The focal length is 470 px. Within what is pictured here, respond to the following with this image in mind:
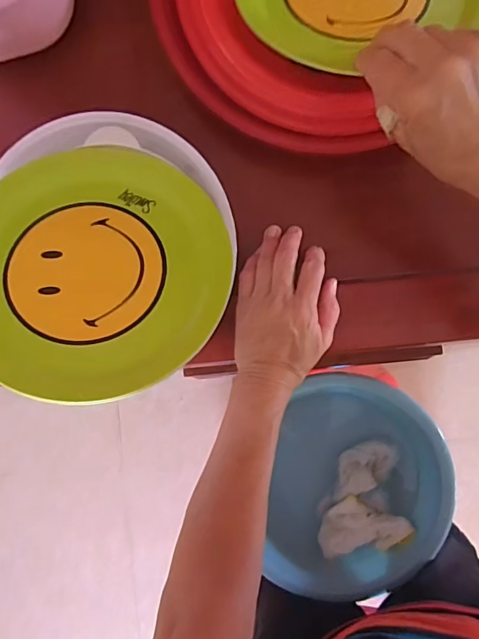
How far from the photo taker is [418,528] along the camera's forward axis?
637 mm

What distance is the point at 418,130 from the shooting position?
31.2 cm

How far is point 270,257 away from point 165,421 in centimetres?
95.7

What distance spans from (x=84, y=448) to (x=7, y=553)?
1.212 ft

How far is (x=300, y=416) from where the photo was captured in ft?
2.476

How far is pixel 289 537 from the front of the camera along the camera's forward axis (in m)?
0.700

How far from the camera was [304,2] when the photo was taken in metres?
0.393

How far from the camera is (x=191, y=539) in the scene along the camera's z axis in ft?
0.961

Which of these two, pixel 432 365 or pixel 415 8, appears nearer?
pixel 415 8

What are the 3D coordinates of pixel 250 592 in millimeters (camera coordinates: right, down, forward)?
(7, 166, 267)

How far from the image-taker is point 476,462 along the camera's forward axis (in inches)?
45.45

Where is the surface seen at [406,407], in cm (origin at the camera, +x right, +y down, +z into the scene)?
(23.4, 12.5, 63.9)

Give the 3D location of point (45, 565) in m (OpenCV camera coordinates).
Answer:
(-0.546, 0.696, 1.258)

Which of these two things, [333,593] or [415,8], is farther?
[333,593]

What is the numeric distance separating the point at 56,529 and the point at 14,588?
0.209 meters

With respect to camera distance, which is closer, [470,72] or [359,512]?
[470,72]

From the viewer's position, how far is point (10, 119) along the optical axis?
53.6 cm

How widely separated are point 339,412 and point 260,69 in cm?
50.3

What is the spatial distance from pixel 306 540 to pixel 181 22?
2.192 feet

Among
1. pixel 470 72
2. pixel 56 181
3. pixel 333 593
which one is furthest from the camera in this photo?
pixel 333 593

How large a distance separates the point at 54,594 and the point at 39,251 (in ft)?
4.162

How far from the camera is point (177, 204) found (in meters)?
0.371

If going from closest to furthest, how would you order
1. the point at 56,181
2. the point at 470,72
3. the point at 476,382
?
the point at 470,72
the point at 56,181
the point at 476,382
